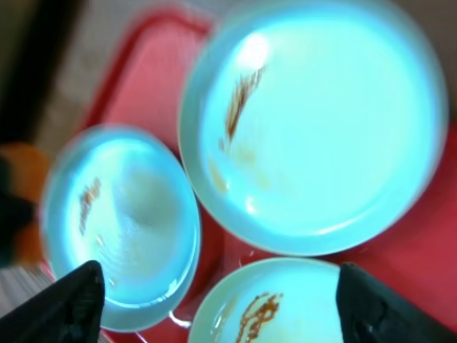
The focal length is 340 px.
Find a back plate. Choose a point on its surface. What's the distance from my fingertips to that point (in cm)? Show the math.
Where the fingertips would meet: at (219, 277), depth ≈ 9.5 cm
Back plate: at (313, 112), depth ≈ 24.8 cm
Forward = object depth − fingertip depth = 24.8 − 9.5 = 15.3 cm
Right of the fingertips ≈ 6.8 cm
Down from the fingertips ≈ -6.4 cm
Straight-line distance = √(forward² + right² + down²) = √(15.3² + 6.8² + (-6.4)²) = 17.9 cm
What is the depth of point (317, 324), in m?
0.245
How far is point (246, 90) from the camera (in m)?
0.266
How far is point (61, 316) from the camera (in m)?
0.071
